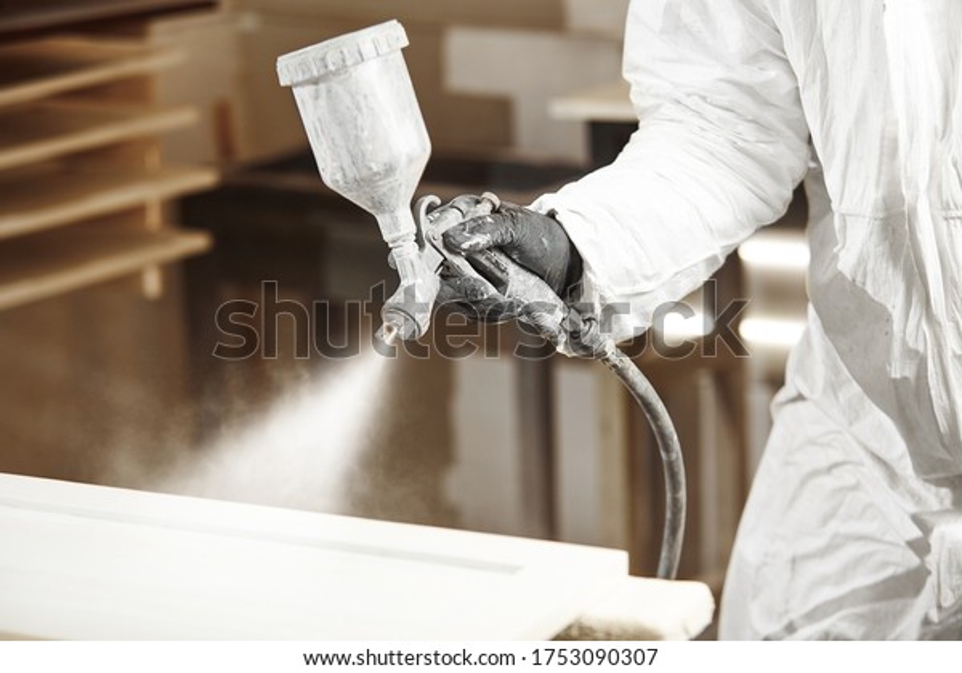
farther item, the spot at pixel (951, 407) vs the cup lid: spot at pixel (951, 407)
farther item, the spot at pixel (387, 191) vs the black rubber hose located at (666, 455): black rubber hose located at (666, 455)
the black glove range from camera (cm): 196
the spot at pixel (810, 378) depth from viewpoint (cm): 224
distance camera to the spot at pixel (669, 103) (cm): 220
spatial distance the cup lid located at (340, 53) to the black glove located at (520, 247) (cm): 27
